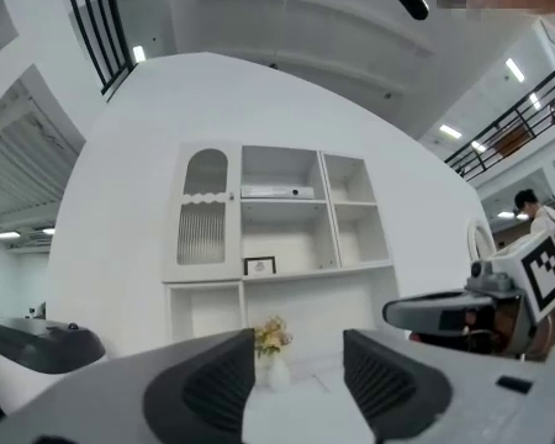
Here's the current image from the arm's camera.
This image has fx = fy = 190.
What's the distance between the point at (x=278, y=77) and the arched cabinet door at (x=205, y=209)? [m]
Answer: Roughly 1.743 m.
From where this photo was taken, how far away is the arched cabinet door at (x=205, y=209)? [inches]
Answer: Approximately 29.4 in.
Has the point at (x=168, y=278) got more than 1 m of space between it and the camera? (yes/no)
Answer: no
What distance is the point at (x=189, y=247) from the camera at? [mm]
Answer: Estimated at 682 mm.
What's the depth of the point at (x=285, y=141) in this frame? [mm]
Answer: Roughly 1296 mm.
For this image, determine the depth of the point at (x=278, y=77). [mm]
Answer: That's 1693 mm.
